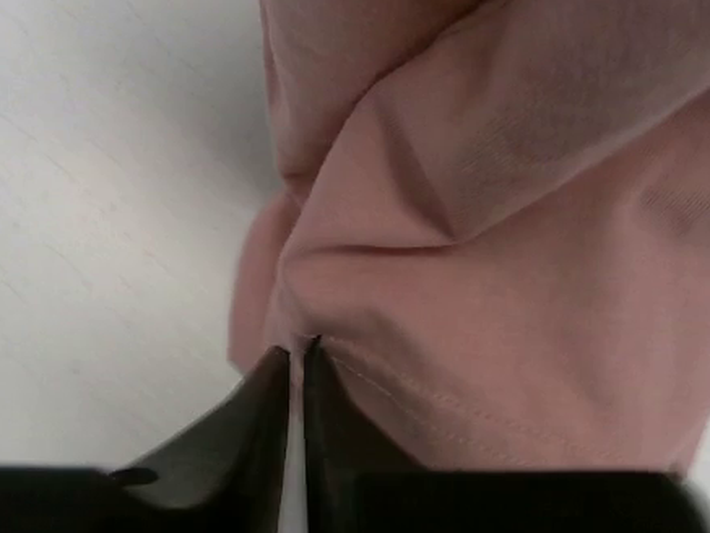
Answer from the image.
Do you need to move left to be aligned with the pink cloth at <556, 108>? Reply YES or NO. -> NO
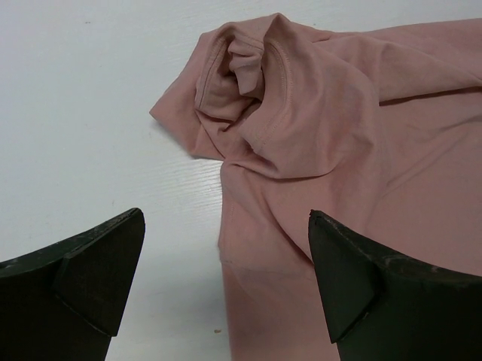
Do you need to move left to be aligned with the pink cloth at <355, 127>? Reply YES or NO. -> NO
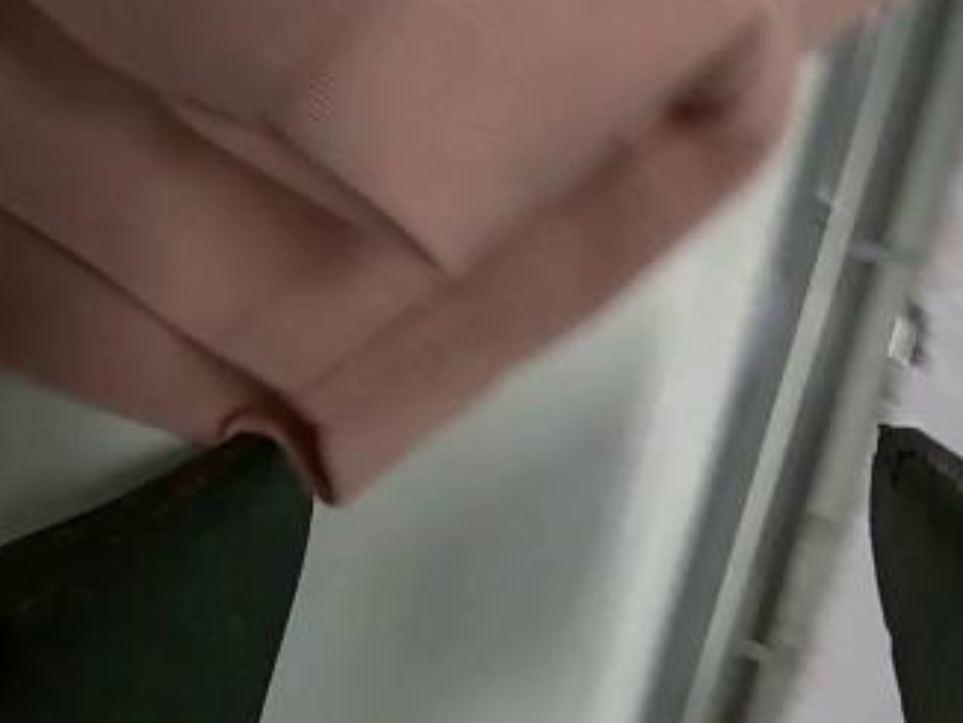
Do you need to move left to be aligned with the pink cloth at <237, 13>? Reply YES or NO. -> YES
